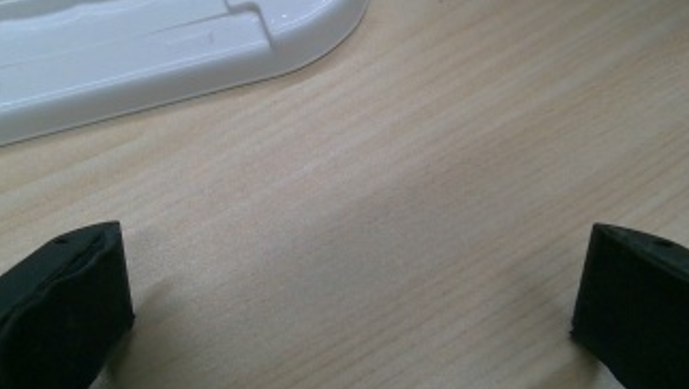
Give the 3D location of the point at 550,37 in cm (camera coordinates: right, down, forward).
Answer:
(6.0, -4.6, 14.3)

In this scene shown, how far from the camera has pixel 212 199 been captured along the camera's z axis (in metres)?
0.11

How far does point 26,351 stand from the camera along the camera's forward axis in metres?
0.06

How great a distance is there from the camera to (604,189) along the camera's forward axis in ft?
0.39

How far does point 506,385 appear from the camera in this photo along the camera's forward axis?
0.10 metres

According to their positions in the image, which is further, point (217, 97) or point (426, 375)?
point (217, 97)

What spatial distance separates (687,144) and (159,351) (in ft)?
0.46

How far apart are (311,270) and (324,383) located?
0.081 ft

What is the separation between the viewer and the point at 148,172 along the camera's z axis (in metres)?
0.11

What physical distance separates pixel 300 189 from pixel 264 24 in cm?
4.6

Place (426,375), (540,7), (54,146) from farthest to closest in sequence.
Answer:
(540,7) > (54,146) > (426,375)

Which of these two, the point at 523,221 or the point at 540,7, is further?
the point at 540,7

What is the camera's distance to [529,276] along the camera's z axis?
10.7 centimetres

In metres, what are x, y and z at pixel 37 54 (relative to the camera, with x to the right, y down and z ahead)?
(-0.081, -0.037, 0.117)

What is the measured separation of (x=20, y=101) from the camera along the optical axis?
4.28 inches

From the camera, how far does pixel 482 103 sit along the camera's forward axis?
130 mm

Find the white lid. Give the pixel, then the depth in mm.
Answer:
(71, 48), 119 mm

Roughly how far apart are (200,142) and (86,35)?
0.04m
